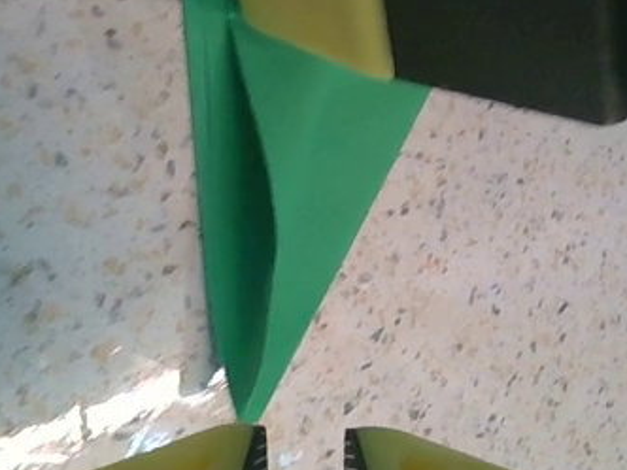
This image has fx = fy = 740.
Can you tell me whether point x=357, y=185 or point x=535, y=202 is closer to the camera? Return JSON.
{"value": "point x=357, y=185"}
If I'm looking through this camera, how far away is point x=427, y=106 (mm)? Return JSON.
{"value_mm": 179}
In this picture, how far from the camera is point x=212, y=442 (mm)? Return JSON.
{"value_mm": 83}
